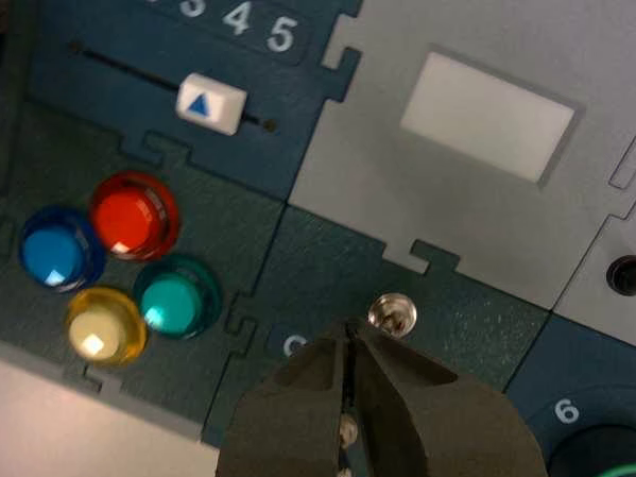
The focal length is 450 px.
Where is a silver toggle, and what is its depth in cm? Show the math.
Location: (392, 311)
Edge pixels: (373, 302), (414, 324)
Span in the image = sqrt((414 - 373)**2 + (324 - 302)**2) = 47 px
Actual span ~ 1.7 cm
Distance = focal length * actual span / span in the image = 450 * 1.7 / 47 = 16.3 cm
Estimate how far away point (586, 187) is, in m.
0.145
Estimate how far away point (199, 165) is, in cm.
15.8
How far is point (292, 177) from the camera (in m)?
0.156
